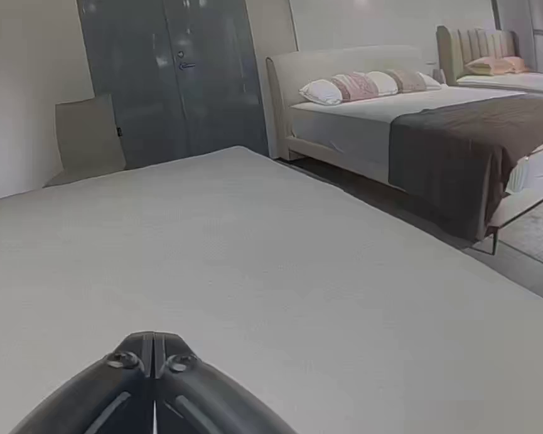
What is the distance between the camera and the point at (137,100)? roughly 271.5cm
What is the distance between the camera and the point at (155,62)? roughly 268.2cm
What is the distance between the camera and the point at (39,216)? roughly 91.6cm
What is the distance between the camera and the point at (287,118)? roughly 308.6cm
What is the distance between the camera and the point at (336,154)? roughly 250.2cm
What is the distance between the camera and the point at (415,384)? roughly 35.2cm
